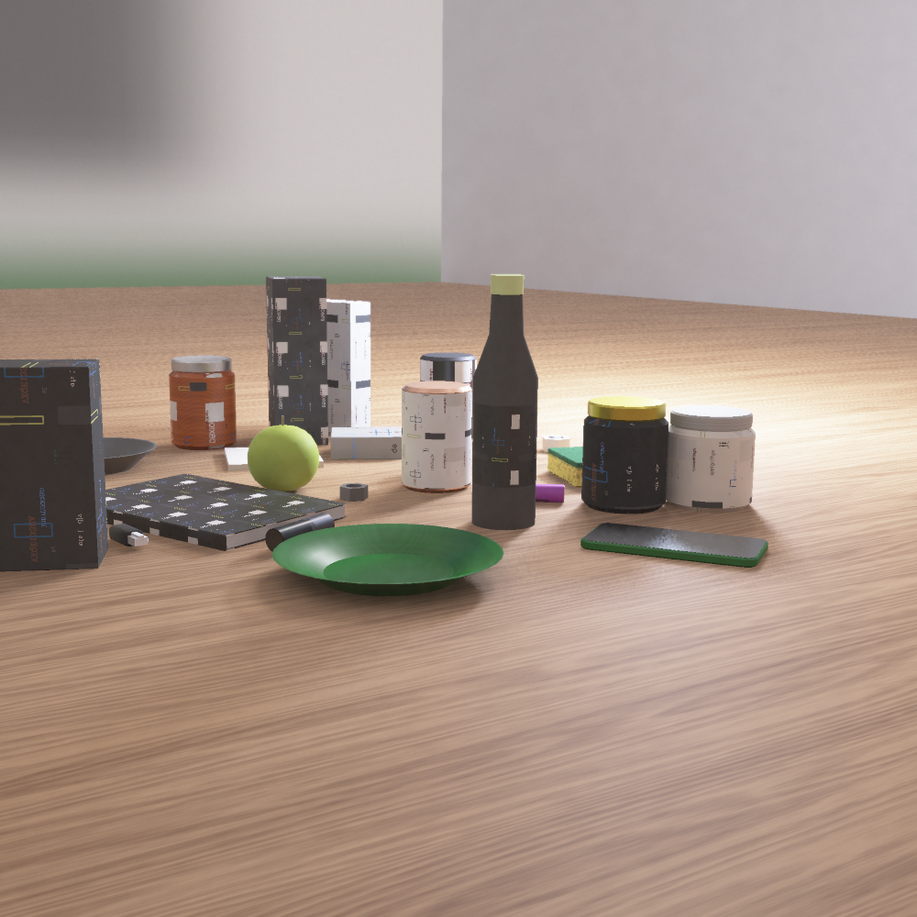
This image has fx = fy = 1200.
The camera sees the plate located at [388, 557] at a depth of 0.989 meters.
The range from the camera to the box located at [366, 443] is 1.431 meters.
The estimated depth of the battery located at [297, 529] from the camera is 1.028 meters.
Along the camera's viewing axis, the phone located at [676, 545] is 1.022 meters out.
